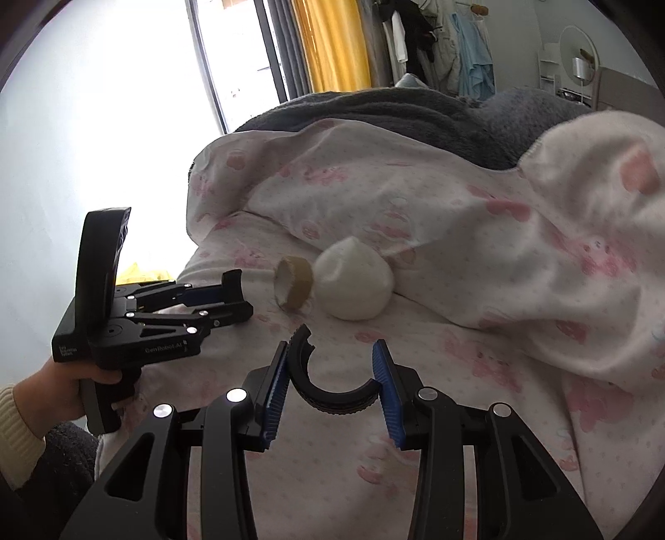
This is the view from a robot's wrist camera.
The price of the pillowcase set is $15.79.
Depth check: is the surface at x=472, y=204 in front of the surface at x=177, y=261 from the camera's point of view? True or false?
True
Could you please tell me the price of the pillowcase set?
The pillowcase set costs $15.79.
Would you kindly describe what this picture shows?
A hand holds a black gripper device over a bed with pink-patterned bedding, where a white rounded object and a roll of tape lie, while another gripper's jaws hold a black curved piece in the foreground.
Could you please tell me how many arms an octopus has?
Eight arms
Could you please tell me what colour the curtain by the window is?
Yellow, with a grey section
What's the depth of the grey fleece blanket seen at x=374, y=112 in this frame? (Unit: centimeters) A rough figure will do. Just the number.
29
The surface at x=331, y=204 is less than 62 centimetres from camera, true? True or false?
True
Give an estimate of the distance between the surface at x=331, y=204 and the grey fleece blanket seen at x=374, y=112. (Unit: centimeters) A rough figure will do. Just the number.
17
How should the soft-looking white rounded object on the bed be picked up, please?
Close the gripper gently around its sides and lift it slowly so it isn't squashed.
